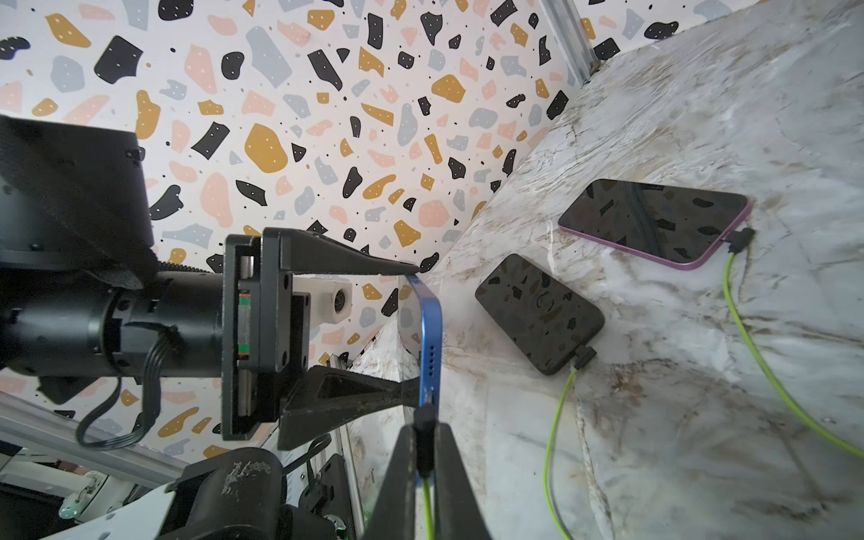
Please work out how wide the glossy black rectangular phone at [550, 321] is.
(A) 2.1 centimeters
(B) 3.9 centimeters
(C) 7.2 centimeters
(C)
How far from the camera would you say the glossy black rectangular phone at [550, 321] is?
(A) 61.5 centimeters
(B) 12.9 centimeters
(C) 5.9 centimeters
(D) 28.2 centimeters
(D)
